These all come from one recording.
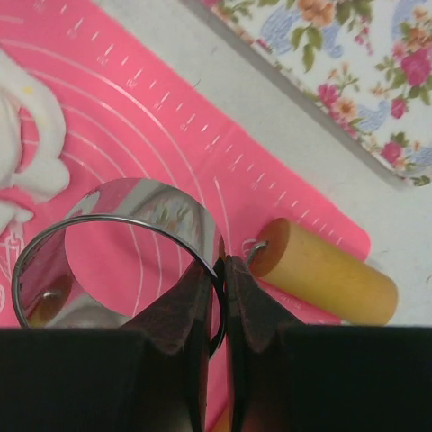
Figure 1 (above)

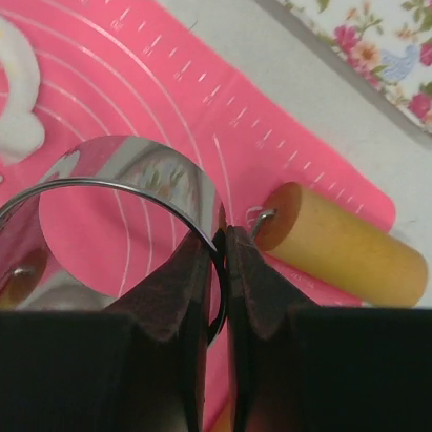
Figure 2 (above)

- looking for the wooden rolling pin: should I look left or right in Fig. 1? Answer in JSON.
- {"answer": "right"}
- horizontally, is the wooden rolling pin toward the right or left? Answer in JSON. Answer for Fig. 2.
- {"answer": "right"}
